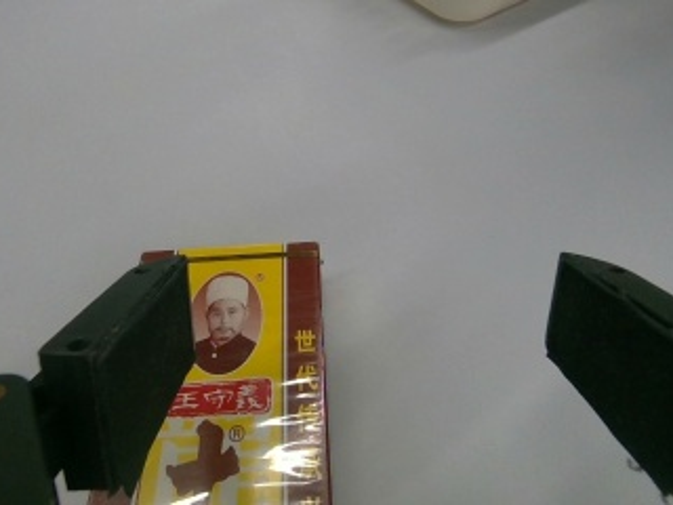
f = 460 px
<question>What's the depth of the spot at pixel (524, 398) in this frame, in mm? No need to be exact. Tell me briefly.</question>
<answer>Somewhere near 143 mm.</answer>
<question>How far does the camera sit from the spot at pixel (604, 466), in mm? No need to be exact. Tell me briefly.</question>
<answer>About 132 mm.</answer>
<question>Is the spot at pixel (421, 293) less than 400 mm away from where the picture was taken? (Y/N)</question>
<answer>Y</answer>
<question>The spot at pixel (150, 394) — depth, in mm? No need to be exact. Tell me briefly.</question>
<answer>The spot at pixel (150, 394) sits about 77 mm away.</answer>
